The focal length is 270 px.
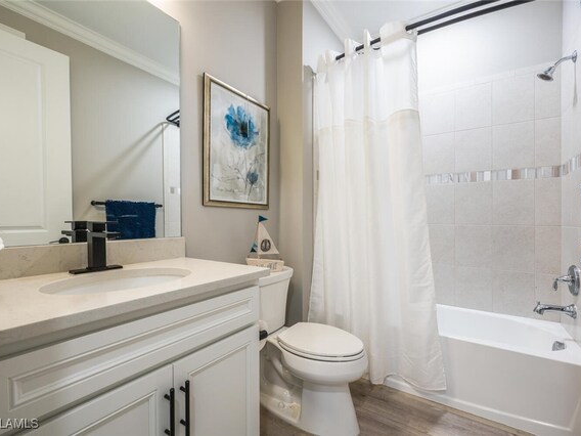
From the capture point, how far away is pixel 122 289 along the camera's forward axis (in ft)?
3.47

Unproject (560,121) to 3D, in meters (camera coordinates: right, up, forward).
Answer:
(1.80, 0.65, 1.79)

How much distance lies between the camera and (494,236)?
79.0 inches

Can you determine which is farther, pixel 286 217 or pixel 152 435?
pixel 286 217

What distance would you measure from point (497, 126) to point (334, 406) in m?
2.19

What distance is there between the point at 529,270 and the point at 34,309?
257 centimetres

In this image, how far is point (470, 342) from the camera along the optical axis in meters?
1.52

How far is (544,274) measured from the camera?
1835 mm

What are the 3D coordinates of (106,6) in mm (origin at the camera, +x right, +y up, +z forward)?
(-759, 876, 1153)

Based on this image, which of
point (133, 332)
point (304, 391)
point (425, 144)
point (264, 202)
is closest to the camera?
point (133, 332)

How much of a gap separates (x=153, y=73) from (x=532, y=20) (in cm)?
250

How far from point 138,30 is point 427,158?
216cm

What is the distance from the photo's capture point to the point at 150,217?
4.22ft

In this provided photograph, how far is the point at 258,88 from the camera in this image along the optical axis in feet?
6.12

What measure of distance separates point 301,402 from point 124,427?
3.39 ft

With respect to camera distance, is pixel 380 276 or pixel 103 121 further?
pixel 380 276

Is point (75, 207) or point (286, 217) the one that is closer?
point (75, 207)

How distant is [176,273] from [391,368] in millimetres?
1390

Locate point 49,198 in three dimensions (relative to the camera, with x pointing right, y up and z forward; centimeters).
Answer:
(-86, 7, 100)

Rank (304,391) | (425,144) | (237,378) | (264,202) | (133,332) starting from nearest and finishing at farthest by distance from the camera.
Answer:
(133,332)
(237,378)
(304,391)
(264,202)
(425,144)

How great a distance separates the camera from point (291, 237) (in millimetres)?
1956

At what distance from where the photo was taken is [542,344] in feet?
5.61

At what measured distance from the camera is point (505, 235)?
197 cm
